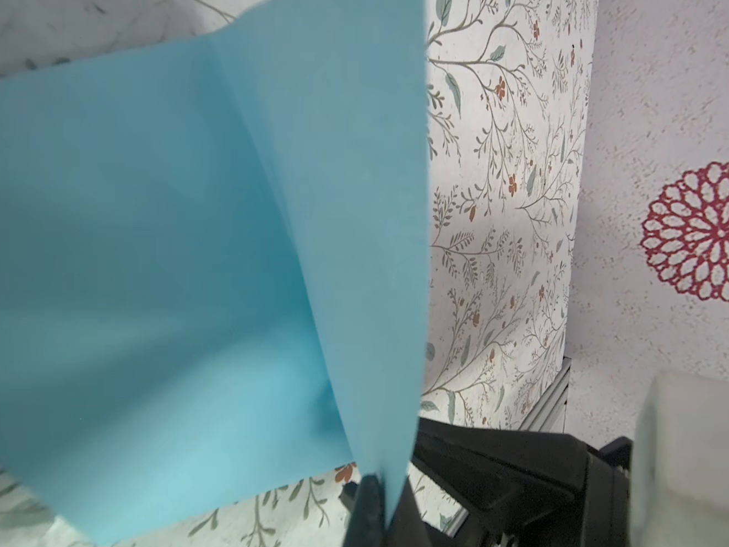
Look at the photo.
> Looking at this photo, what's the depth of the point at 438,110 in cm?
21.8
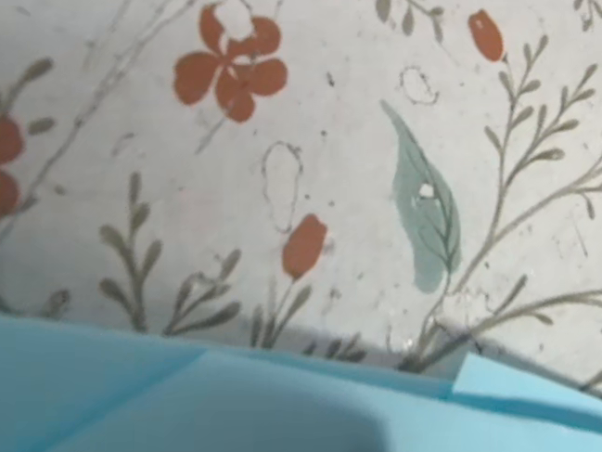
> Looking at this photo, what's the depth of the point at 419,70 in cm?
10.5
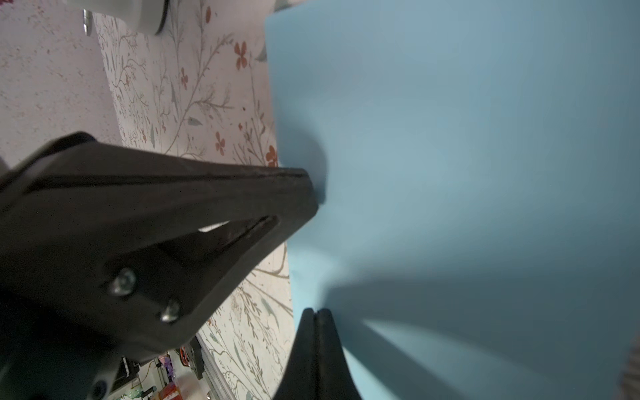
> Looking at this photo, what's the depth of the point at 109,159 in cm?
7.0
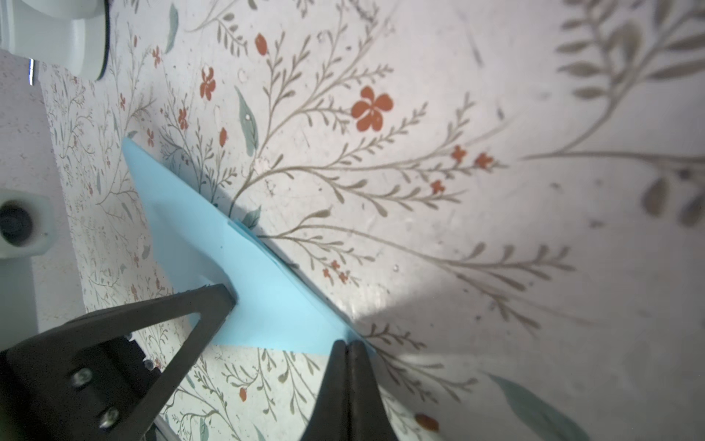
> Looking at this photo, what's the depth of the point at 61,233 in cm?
50.2
